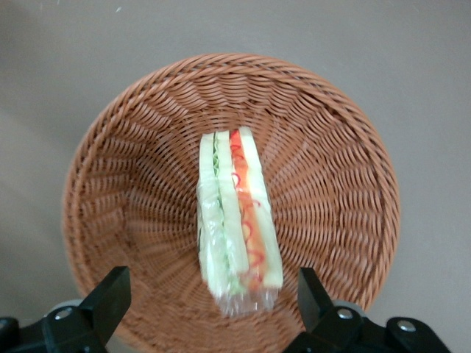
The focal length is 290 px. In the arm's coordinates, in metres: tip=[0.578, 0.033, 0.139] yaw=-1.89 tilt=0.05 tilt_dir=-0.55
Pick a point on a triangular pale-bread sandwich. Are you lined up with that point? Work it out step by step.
Triangular pale-bread sandwich: at (235, 220)
Where the gripper would land: (218, 255)
Offset right in the picture ~ 0.012 m
Offset up in the picture ~ 0.019 m
Picture right, in the arm's axes = (cos(yaw), sin(yaw)) = (cos(-1.89), sin(-1.89)) = (-0.314, -0.949)
Picture up, in the arm's axes = (-sin(yaw), cos(yaw)) = (0.949, -0.314)
Move = offset right * picture right + offset up * picture up = 0.012 * (-0.314, -0.949) + 0.019 * (0.949, -0.314) = (0.014, -0.017) m
Target = tip + move = (0.578, 0.033) + (0.014, -0.017) = (0.592, 0.016) m
Distance to move = sqrt(0.014**2 + (-0.017)**2) = 0.022 m
Lined up (within 0.02 m)? 0.022 >= 0.02, so no
